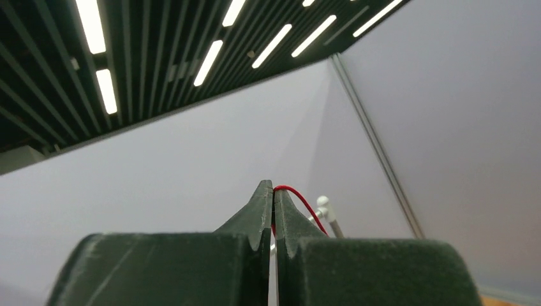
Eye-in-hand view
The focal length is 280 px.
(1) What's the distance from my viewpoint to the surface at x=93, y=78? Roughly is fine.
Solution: It's roughly 243 centimetres from the lens.
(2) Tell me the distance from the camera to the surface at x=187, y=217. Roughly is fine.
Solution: 72 centimetres or so.
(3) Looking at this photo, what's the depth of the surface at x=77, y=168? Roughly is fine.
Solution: 63 centimetres or so.
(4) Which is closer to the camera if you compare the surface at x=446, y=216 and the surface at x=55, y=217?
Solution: The surface at x=55, y=217, it seems.
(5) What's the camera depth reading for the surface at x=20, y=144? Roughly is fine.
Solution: Estimated at 295 centimetres.
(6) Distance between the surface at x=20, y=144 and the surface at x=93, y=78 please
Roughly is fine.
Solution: Around 138 centimetres.
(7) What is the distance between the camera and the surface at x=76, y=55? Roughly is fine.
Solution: The camera is 210 centimetres from the surface at x=76, y=55.
